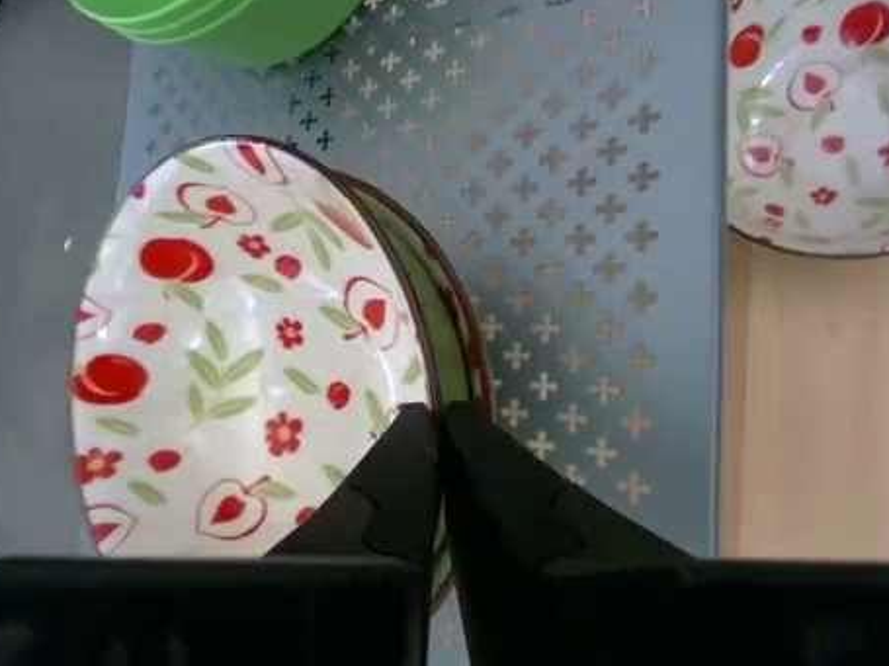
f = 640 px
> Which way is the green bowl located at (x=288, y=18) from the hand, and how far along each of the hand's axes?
42 mm left; 78 mm up; 131 mm forward.
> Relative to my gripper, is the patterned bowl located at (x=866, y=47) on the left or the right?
Right.
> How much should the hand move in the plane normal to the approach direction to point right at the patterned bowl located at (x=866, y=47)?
192 mm right; 74 mm up.
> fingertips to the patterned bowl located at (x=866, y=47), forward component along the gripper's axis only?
Around 190 mm.
